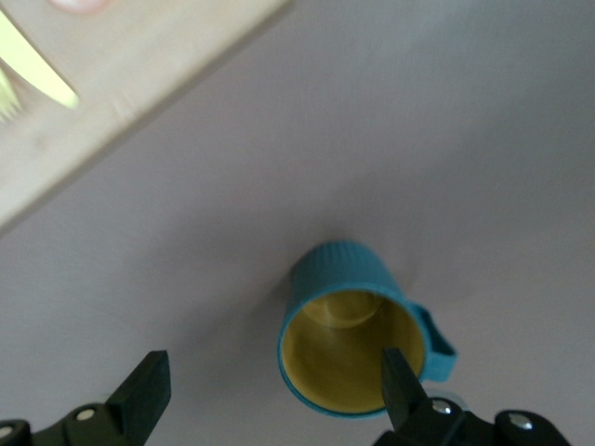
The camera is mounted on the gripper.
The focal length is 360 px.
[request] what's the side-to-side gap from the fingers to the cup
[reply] 4.9 cm to the right.
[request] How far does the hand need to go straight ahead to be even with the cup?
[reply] 10.8 cm.
